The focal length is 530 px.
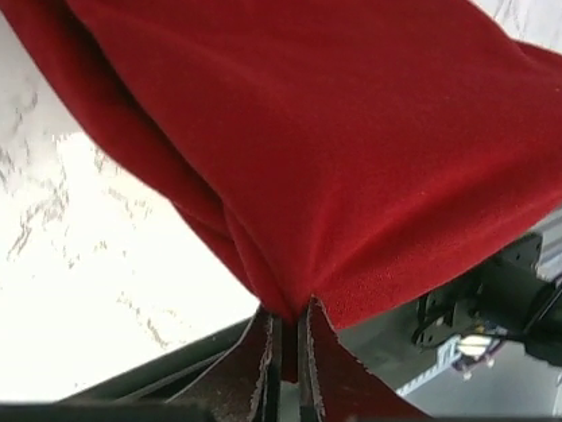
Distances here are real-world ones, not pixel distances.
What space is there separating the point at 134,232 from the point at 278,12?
139mm

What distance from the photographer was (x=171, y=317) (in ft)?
1.058

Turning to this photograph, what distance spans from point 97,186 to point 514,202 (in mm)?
198

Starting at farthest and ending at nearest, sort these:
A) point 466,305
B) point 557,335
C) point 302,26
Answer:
1. point 466,305
2. point 557,335
3. point 302,26

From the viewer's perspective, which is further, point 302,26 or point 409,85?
point 302,26

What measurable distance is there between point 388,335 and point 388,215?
0.329 meters

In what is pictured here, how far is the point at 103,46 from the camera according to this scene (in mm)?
196

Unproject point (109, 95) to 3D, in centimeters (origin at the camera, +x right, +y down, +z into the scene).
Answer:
(-6.5, -4.4, 20.5)

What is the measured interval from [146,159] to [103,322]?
0.140 metres

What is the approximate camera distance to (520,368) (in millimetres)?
668

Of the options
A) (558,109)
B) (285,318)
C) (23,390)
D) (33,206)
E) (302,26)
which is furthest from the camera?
(23,390)

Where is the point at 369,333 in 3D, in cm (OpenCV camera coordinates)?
(7.6, 10.5, 44.6)

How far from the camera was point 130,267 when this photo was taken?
29.7 cm

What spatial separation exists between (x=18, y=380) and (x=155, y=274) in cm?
9.0

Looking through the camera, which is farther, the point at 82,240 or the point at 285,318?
the point at 82,240

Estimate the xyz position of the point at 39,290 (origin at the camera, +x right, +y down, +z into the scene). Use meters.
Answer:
(-0.123, 0.041, 0.269)

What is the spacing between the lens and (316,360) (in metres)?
0.095

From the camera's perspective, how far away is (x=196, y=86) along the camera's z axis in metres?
0.179

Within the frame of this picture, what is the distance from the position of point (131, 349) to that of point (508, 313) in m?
0.351

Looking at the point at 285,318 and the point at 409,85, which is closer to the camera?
the point at 285,318

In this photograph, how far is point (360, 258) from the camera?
15.7 cm

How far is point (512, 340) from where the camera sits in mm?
487

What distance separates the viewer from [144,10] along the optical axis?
8.11 inches
